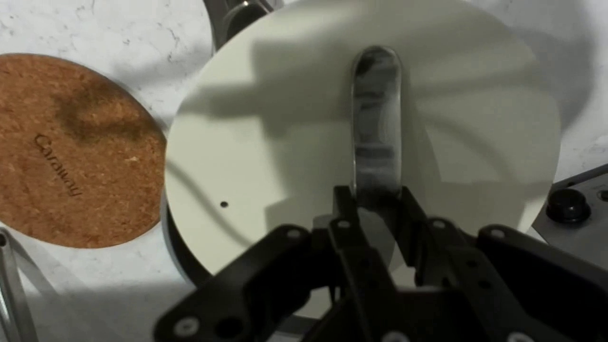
please estimate depth for point 114,42
A rough figure will do.
25 cm.
How far from the camera would you say point 465,195 is? A rough figure will do.
18 cm.
Give me the difference in range between point 110,228 and the lid at 314,151, the first being farther. A rough figure will do.
15 cm.
What depth does the camera see point 263,23 at? A rough figure will do.
14 cm.
Which one is more in the foreground, point 357,251 or point 367,225?
Point 357,251.
